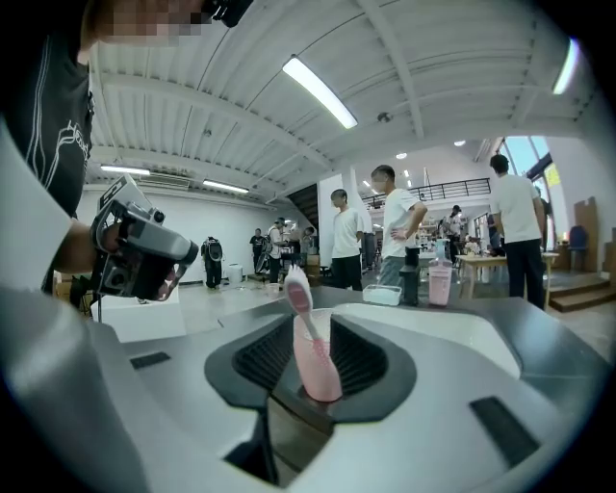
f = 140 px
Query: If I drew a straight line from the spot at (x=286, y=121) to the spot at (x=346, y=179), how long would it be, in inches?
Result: 60.2 in
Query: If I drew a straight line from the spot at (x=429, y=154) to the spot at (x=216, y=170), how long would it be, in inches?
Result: 237.2 in
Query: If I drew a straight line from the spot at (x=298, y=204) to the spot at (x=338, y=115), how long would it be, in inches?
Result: 120.1 in
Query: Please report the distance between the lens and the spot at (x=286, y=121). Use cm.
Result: 175.4 cm
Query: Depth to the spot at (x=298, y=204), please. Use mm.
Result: 4309 mm
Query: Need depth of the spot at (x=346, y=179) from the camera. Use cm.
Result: 269.3 cm
